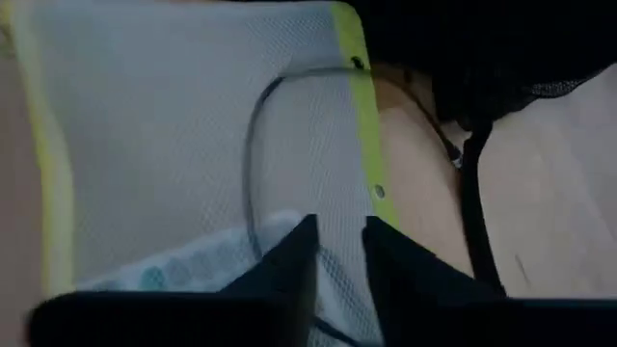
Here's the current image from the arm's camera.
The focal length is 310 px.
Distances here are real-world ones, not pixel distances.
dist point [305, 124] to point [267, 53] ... 7 cm.
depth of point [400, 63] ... 31 cm.
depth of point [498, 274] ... 29 cm.
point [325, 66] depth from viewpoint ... 29 cm.
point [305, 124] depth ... 27 cm.
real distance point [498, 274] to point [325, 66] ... 25 cm.
